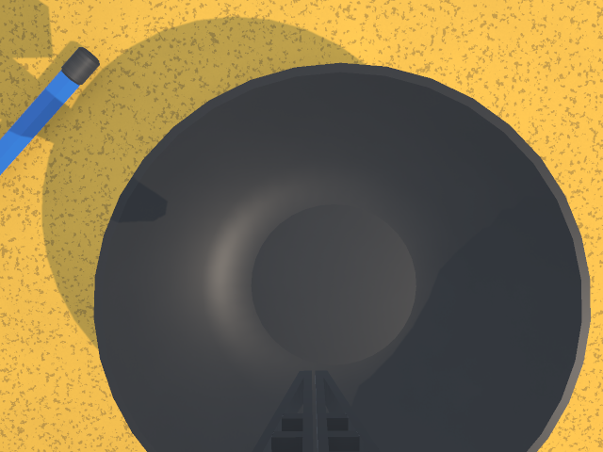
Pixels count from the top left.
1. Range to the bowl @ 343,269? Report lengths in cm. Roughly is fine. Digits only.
21
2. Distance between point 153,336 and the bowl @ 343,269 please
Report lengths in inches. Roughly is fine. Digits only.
3
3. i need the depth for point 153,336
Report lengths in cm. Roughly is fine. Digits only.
19
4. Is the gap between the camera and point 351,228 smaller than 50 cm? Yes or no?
Yes
